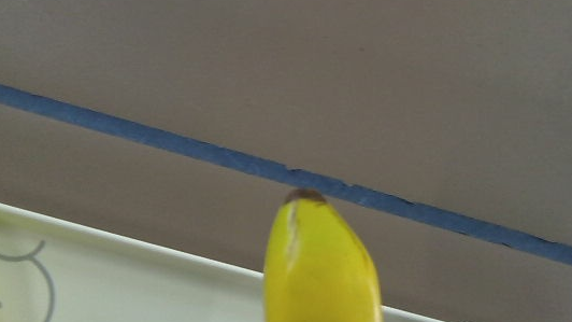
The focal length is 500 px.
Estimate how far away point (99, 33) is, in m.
0.268
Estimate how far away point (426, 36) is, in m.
0.285
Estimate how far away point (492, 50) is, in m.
0.286
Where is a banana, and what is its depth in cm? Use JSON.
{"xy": [322, 291], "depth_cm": 13.0}
